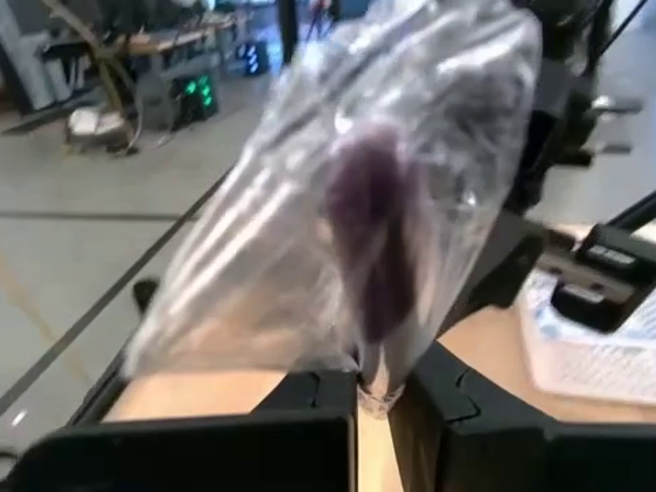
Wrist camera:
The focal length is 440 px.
1. Distance between pixel (x=6, y=310) and pixel (x=228, y=28) please
In meters, please.
Approximately 4.19 metres
2. Distance between pixel (x=40, y=75) and pixel (x=64, y=368) please
In meters, please.
Approximately 4.04 metres
3. Distance between pixel (x=125, y=67) and pixel (x=28, y=79) please
In meters, please.
Approximately 1.28 metres
4. What distance separates pixel (x=64, y=368) from the camera? In meters, please.
Approximately 1.77 metres
5. Determine the additional camera distance of pixel (x=28, y=79) over pixel (x=149, y=205). In meters, please.
Approximately 1.58 metres
6. nearer the camera? pixel (x=6, y=310) or pixel (x=40, y=75)
Pixel (x=6, y=310)
7. Which is the far one, pixel (x=125, y=67) or pixel (x=228, y=28)?
Pixel (x=228, y=28)
